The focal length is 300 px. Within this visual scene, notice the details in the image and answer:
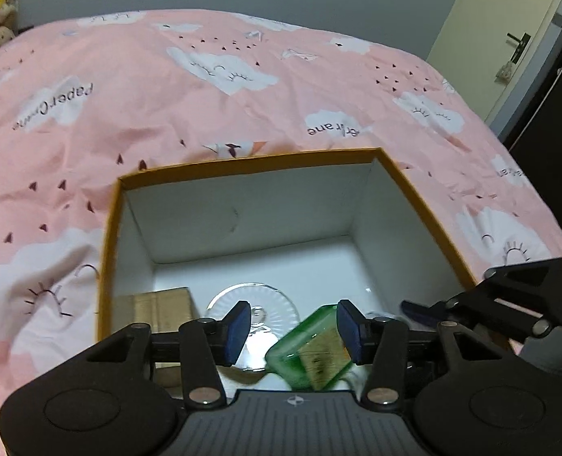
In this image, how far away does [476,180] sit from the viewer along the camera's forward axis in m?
0.534

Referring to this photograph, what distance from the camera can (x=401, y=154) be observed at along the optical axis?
1.712 ft

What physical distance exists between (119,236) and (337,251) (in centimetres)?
20.9

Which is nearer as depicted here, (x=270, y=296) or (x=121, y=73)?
(x=270, y=296)

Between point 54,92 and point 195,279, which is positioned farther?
point 54,92

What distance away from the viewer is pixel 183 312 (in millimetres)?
196

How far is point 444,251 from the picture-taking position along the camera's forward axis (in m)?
0.186

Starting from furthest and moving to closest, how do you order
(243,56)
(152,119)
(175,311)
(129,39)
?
(243,56) > (129,39) > (152,119) > (175,311)

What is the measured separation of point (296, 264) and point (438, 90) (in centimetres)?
85.2

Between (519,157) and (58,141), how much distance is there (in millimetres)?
2294

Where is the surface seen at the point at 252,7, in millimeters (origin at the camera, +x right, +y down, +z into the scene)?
(-200, -1425, 1576)

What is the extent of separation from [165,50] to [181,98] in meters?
0.156

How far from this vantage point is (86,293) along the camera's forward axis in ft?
0.762

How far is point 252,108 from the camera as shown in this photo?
50.2 centimetres

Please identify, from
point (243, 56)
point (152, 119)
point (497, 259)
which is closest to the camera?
point (497, 259)

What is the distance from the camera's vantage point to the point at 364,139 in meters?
0.517

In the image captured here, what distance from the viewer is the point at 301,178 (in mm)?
250

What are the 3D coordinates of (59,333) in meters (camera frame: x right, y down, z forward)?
(-0.195, 0.090, 0.201)

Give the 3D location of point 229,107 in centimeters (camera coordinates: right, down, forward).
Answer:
(-8.7, -20.0, 47.1)

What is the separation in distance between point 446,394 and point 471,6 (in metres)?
2.709

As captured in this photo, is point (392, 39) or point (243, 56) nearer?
point (243, 56)

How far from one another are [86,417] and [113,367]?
0.070ft

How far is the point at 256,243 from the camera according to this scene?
0.295 meters
